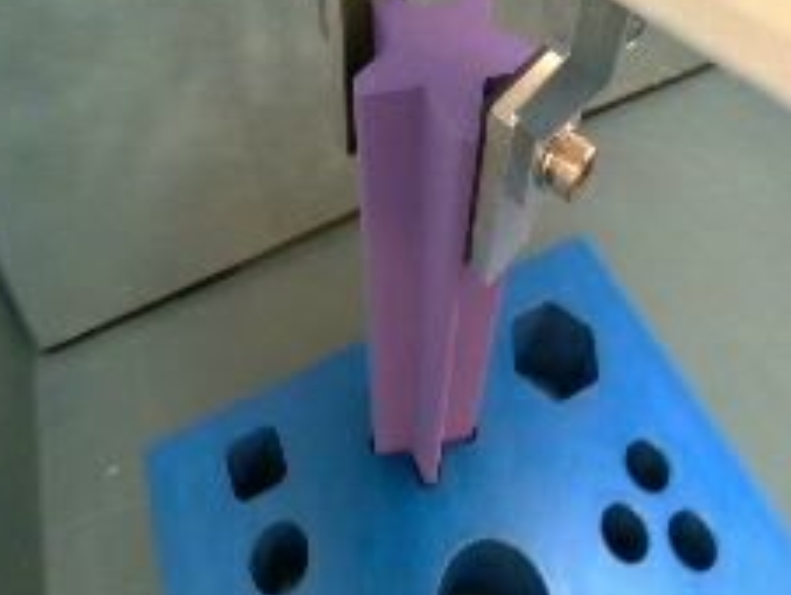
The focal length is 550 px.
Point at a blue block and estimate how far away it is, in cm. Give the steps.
Position in the image: (642, 572)
Edges: (152, 488), (754, 488)
Apparent size = 754 - 152 = 602 px
Real size ≈ 24.7 cm
Depth = focal length × real size / apparent size = 550 × 24.7 / 602 = 22.6 cm
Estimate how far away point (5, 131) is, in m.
0.297
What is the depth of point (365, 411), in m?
0.243
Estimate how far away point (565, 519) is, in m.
0.218
